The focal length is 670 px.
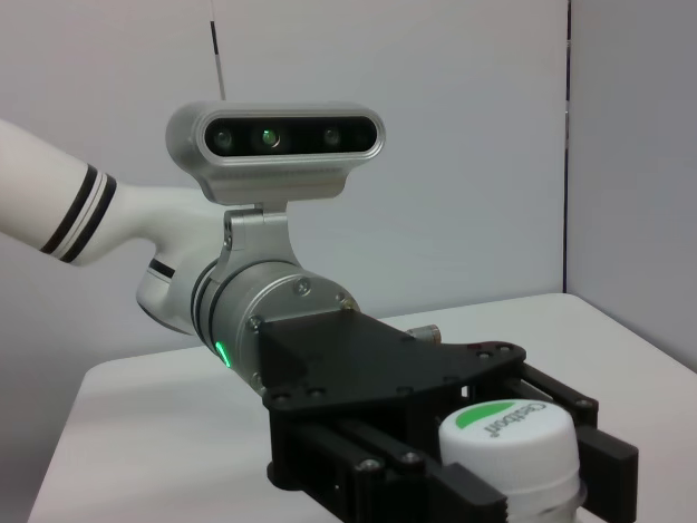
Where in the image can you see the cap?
(510, 438)

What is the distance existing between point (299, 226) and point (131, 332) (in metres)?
0.229

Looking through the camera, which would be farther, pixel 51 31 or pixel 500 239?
pixel 500 239

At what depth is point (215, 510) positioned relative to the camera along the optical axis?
0.499 m

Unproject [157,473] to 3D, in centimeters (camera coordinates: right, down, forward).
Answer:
(-15.4, 17.1, 55.1)

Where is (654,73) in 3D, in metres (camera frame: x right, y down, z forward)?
(0.296, -0.183, 0.656)

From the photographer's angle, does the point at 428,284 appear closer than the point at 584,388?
No

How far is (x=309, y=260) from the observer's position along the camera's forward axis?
0.802 metres

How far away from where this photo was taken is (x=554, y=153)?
82.1cm

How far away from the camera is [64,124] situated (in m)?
0.710

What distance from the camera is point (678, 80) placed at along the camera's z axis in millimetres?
625

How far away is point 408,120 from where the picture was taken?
0.774 m

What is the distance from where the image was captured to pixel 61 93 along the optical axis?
2.297ft

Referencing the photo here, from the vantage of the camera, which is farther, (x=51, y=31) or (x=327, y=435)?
(x=51, y=31)

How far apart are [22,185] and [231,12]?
36.7 cm

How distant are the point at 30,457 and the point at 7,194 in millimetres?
513

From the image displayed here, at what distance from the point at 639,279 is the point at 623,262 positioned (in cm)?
3.0

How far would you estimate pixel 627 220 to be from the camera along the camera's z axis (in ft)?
2.398
